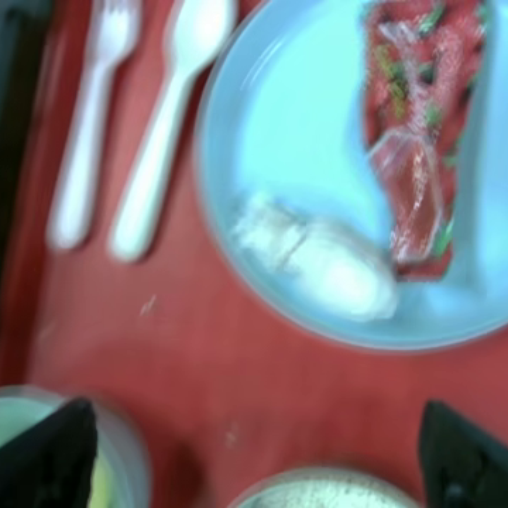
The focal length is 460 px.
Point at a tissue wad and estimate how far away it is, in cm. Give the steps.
Position in the image: (321, 265)
Opposite edges: (243, 210), (394, 306)
Size in the image = sqrt((394 - 243)^2 + (306 - 210)^2) = 179 px
Actual size: about 9.0 cm
Depth = focal length * actual size / size in the image = 460 * 9.0 / 179 = 23.1 cm
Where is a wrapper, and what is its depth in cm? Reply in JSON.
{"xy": [418, 134], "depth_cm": 21.6}
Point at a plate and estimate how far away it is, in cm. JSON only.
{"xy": [275, 115], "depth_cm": 23.7}
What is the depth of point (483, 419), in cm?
21.8
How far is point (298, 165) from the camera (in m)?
0.23
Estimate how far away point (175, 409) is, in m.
0.25
